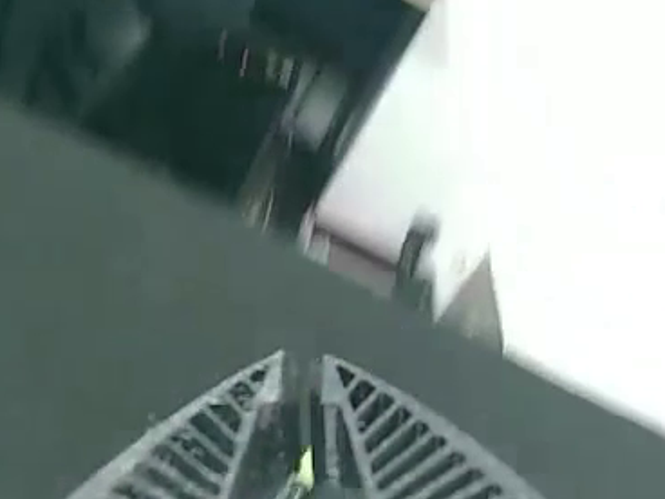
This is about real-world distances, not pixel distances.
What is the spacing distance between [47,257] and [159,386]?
0.089m

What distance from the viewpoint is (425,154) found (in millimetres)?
1720

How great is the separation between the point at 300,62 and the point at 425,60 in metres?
0.255

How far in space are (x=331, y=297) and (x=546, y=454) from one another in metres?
0.149

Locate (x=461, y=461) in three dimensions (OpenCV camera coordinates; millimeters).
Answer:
(15, 25, 98)

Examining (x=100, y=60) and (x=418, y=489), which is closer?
(x=418, y=489)

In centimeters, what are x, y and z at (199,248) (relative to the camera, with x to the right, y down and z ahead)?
(-7.4, -0.1, 45.8)

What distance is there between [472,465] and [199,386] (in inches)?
11.82

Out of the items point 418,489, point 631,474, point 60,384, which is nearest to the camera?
point 418,489

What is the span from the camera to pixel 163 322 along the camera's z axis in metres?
0.404

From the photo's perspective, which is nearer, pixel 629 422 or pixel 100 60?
pixel 629 422

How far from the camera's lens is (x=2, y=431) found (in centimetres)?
32.7

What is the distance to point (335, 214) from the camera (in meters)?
1.927

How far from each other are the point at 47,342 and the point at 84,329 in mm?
18

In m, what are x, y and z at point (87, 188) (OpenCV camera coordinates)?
(-0.135, -0.033, 0.455)

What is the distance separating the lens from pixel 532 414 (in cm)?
47.4

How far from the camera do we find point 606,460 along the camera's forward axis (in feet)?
1.545

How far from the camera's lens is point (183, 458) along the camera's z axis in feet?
0.326

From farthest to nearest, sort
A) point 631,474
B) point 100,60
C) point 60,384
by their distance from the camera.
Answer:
point 100,60 > point 631,474 > point 60,384

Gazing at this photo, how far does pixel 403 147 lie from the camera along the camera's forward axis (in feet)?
5.771

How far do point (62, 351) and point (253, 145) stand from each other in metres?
1.282

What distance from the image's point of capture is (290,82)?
5.248ft
